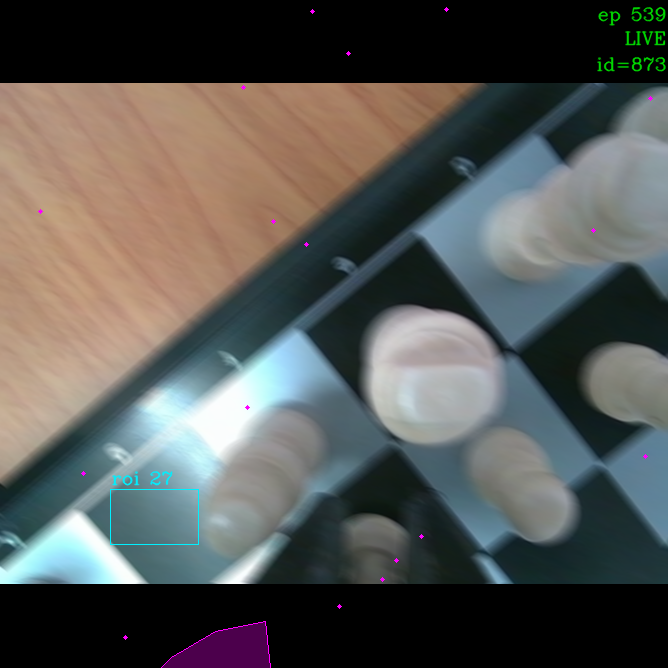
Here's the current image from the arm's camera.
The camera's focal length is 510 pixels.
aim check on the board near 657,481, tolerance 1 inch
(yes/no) No
